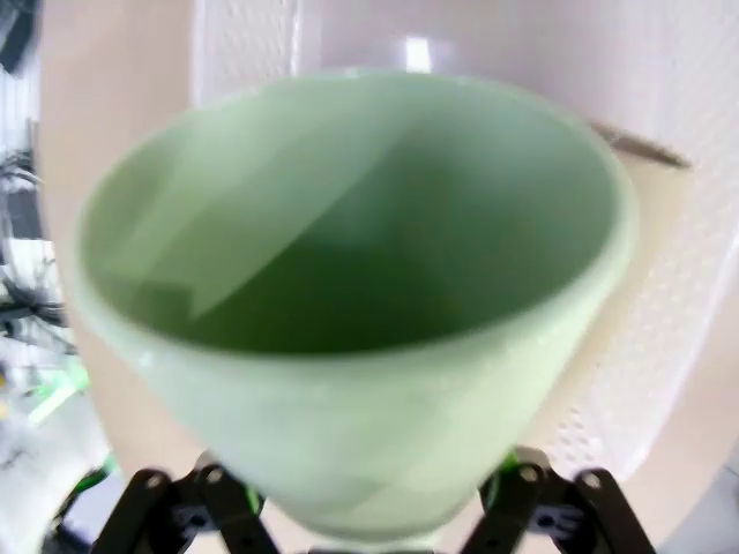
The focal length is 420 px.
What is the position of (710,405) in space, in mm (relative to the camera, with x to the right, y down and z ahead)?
(275, 93, 250)

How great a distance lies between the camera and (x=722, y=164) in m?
0.178

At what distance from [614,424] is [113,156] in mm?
387

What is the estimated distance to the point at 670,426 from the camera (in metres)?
0.261

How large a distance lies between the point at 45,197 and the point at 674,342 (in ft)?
1.326

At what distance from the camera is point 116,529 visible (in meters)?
0.070

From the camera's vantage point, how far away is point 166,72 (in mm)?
191

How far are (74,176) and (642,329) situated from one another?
1.260ft

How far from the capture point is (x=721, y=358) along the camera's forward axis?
0.759 feet

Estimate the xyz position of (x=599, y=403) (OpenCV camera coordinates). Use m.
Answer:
(0.160, 0.079, 0.255)

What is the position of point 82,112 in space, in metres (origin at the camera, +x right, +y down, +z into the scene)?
(-0.183, -0.113, 0.202)

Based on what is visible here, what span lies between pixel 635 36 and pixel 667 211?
0.101 meters

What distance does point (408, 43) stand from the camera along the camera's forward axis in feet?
0.583

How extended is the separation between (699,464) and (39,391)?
79.6 centimetres

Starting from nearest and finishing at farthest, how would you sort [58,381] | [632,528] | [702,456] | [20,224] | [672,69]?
[632,528]
[672,69]
[702,456]
[20,224]
[58,381]

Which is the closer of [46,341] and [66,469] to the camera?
[66,469]

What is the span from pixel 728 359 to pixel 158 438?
468mm

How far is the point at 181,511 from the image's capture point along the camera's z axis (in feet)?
0.280

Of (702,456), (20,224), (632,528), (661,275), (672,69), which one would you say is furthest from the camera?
(20,224)

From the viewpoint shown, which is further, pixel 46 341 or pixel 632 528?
pixel 46 341

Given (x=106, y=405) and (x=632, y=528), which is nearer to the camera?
(x=632, y=528)

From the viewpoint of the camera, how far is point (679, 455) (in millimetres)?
275

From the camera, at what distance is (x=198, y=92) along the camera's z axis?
195 mm
